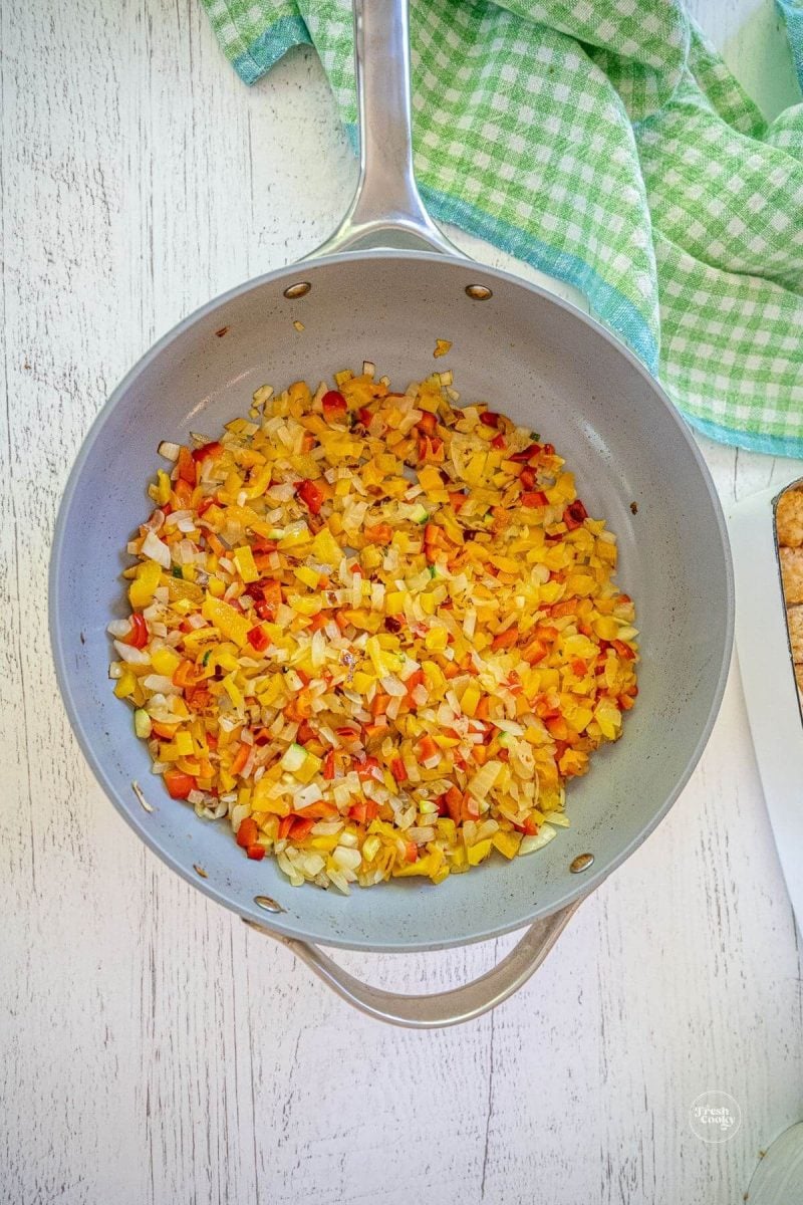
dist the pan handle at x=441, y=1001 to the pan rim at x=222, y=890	3.9 inches
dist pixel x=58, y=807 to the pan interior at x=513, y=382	10.9 inches
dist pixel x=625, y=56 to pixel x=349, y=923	15.8 inches
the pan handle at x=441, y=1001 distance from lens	22.8 inches
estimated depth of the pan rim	22.7 inches
